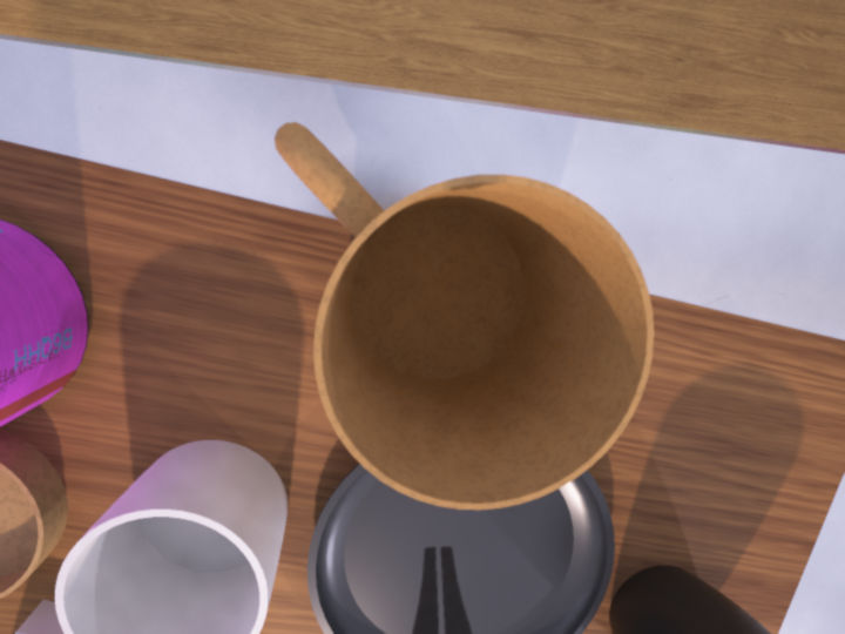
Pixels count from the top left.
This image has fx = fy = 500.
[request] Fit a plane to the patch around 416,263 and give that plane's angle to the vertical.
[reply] 90°
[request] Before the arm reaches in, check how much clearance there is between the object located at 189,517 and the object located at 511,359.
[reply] 5.7 cm
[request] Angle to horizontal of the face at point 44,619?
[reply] 90°
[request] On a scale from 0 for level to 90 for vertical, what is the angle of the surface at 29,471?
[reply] 89°
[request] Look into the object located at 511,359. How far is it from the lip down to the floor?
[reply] 8.5 cm
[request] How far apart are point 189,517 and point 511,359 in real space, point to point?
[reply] 12.2 cm
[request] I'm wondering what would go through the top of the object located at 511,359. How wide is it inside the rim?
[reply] 7.7 cm
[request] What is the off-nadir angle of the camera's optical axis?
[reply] 13°
